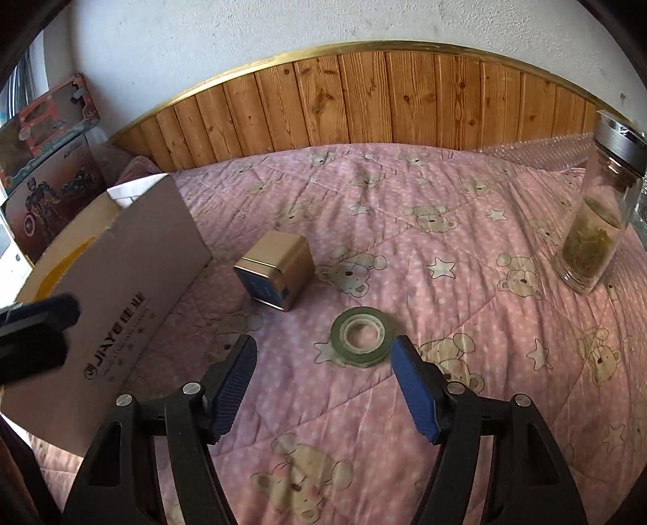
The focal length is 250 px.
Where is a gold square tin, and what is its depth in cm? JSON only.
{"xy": [274, 275], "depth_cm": 18.8}
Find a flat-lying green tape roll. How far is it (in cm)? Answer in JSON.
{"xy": [360, 337], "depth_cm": 18.4}
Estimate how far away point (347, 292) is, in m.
0.217
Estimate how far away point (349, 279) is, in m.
0.227
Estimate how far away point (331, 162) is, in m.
0.423
